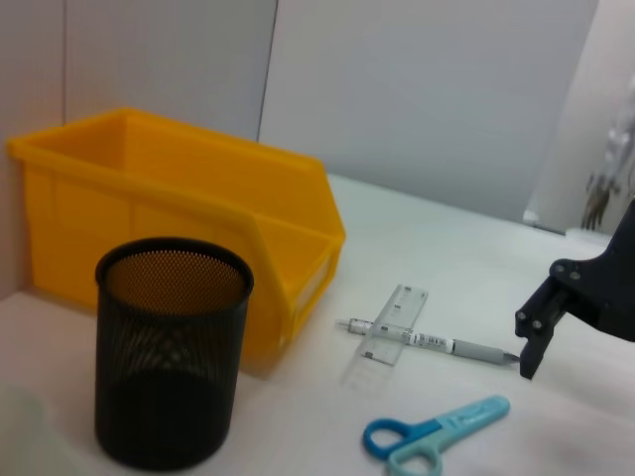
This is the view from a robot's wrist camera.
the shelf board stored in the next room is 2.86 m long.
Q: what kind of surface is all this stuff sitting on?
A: it's all on a plain white tabletop.
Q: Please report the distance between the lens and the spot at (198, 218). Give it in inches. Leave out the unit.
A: 15.3
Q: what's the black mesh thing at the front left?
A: it's a mesh cup, the kind used for holding pens.
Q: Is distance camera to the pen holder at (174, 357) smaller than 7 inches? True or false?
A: False.
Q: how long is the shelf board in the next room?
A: 2.86 m
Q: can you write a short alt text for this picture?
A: a yellow-orange bin, a black mesh cup, a pen, a clear ruler and blue scissors on a white table.
